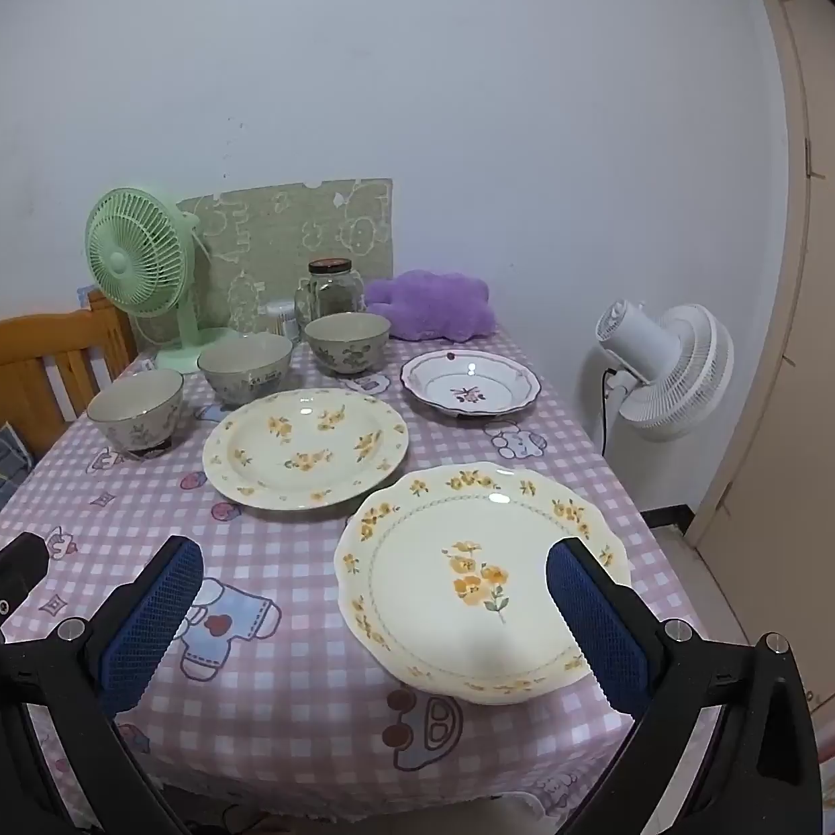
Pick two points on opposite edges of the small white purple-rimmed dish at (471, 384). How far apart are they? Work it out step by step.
True size ≈ 17.4 cm
Edge pixels: (401, 378), (539, 388)
Size in pixels = √((539 − 401)² + (388 − 378)²) = 138 px
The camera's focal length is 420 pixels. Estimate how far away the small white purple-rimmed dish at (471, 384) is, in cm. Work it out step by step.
Depth = focal length × true size / size in pixels = 420 × 17.4 / 138 = 53.0 cm
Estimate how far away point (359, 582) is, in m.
0.269
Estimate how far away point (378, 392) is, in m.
0.547
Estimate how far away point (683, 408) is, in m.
0.550
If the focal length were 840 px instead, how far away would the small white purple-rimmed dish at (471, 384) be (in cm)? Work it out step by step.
Depth = focal length × true size / size in pixels = 840 × 17.4 / 138 = 105.9 cm
